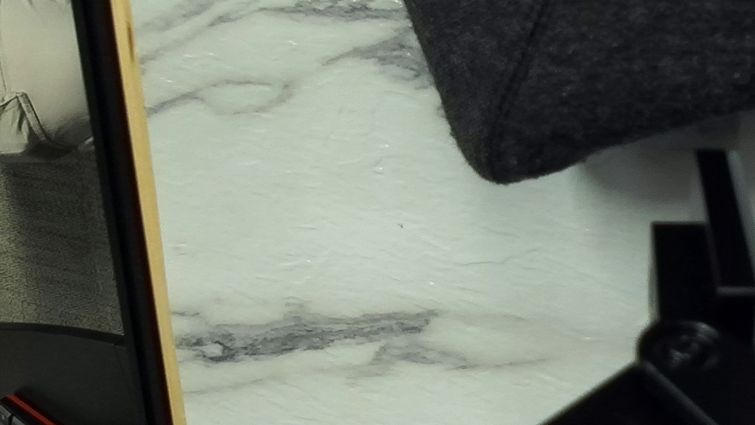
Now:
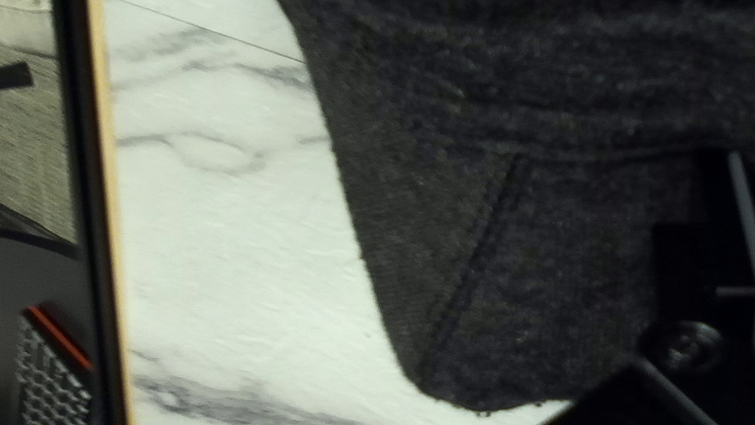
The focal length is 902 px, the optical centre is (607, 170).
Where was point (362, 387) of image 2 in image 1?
[400, 276]
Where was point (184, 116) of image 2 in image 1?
[213, 68]
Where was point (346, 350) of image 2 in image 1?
[382, 245]
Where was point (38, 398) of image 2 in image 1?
out of view
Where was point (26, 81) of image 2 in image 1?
out of view
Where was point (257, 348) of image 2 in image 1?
[297, 270]
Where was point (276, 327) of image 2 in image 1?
[315, 244]
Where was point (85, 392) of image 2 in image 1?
out of view
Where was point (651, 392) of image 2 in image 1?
on the gripper
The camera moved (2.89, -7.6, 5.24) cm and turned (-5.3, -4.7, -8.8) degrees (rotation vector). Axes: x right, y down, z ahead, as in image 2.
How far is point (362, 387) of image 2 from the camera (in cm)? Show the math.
Match in image 1: (400, 276)
Lens distortion: small
With the camera's turn undone = (400, 276) rotated by (5.3, 4.7, 8.8) degrees = (470, 165)
Disparity in y = 165 - 387 = -222 px
Pixels from centre = 165 - 170 = -5 px
Depth = (focal length * move down - pixels from centre * move ahead) / disparity = (902 * (-7.6) - (-5) * 5.24) / (-222) = (-6855.2 - (-26.2)) / (-222) = -6829 / (-222) = 30.8 cm
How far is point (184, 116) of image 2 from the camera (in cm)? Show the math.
Match in image 1: (213, 68)
Lens distortion: small
With the camera's turn undone = (213, 68) rotated by (5.3, 4.7, 8.8) degrees = (318, -66)
Disparity in y = -66 - 116 = -182 px
Pixels from centre = -66 - 170 = -236 px
Depth = (focal length * move down - pixels from centre * move ahead) / disparity = (902 * (-7.6) - (-236) * 5.24) / (-182) = (-6855.2 - (-1236.64)) / (-182) = -5618.56 / (-182) = 30.9 cm
